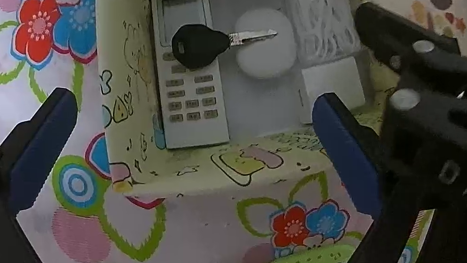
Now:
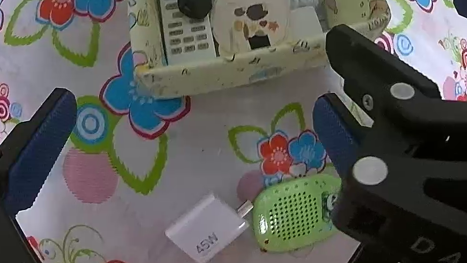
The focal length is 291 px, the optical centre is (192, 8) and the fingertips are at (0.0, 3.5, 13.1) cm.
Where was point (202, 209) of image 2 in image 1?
out of view
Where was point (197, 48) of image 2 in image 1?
[203, 116]
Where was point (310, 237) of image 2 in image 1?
out of view
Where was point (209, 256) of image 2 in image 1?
out of view
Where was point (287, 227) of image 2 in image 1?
out of view
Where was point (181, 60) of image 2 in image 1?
[181, 129]
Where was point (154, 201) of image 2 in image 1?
out of view
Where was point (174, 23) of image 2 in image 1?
[173, 80]
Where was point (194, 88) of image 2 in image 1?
[197, 159]
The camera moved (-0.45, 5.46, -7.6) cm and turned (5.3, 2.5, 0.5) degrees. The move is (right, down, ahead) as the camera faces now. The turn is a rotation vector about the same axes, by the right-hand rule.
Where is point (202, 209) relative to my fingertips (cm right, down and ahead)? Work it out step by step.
In image 1: out of view, so can't triangulate
Depth ≈ 19.6 cm
Right of the camera ≈ 0.8 cm
Down from the camera ≈ 16.4 cm
From the fingertips = (right, down, depth) - fingertips = (0.8, 16.4, 19.6) - (0.0, 3.5, 13.1) = (0.8, 12.9, 6.5) cm
Is that point where the fingertips would close? no
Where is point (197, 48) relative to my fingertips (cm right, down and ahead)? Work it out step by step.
In image 1: (203, 116)
Lens distortion: small
Without the rotation = (203, 116) rotated by (-5.3, -2.5, -0.5) degrees = (192, 148)
Parallax in y = 148 - 48 = 100 px
Pixels from centre = 148 - 8 = 140 px
Depth = (focal length × move down - pixels from centre × move ahead) / parallax = (291 × 5.46 - 140 × (-7.6)) / 100 = (1588.86 - (-1064)) / 100 = 2652.86 / 100 = 26.5 cm
Right of the camera = (x - centre x) × depth / focal length = (197 - 192) × 26.5 / 291 = 0.5 cm
Down from the camera = (y - centre y) × depth / focal length = (48 - 8) × 26.5 / 291 = 3.6 cm
From the fingertips = (right, down, depth) - fingertips = (0.5, 3.6, 26.5) - (0.0, 3.5, 13.1) = (0.5, 0.1, 13.4) cm
Is that point where the fingertips would close? no
